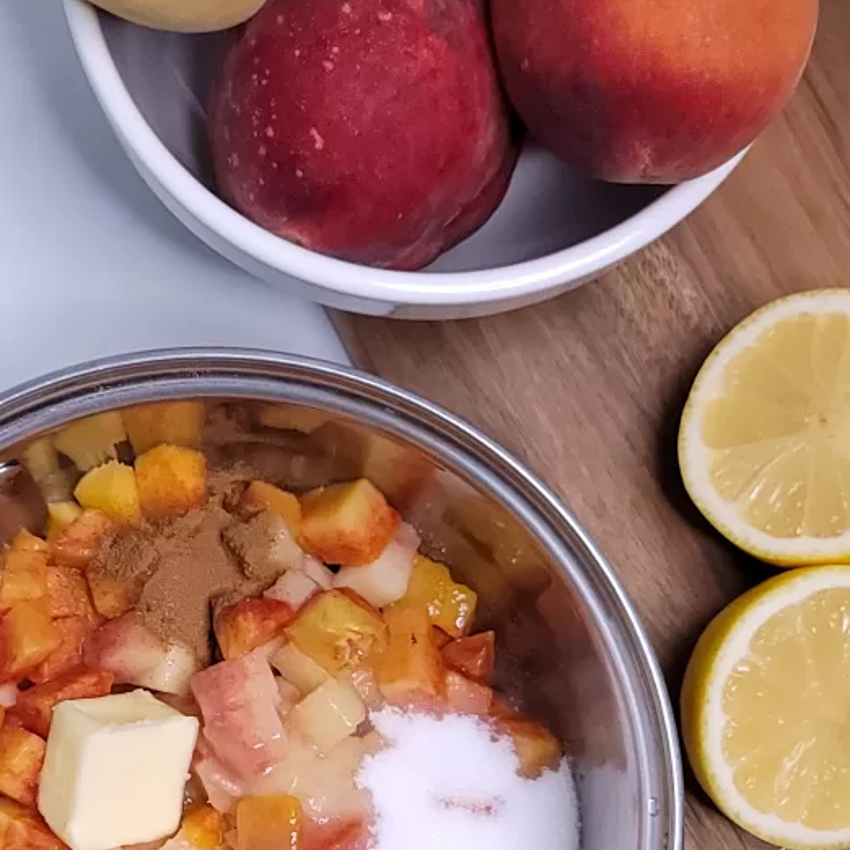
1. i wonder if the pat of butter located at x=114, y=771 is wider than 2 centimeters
Yes
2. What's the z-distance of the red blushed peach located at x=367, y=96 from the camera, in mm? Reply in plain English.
Along the camera's viewing axis, the red blushed peach located at x=367, y=96 is 392 millimeters out.
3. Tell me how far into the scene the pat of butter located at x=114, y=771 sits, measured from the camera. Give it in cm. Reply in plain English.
Along the camera's viewing axis, the pat of butter located at x=114, y=771 is 41.2 centimeters out.
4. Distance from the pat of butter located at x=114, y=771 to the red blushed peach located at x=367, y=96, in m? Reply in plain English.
distance from the red blushed peach located at x=367, y=96 to the pat of butter located at x=114, y=771 is roughly 0.139 meters
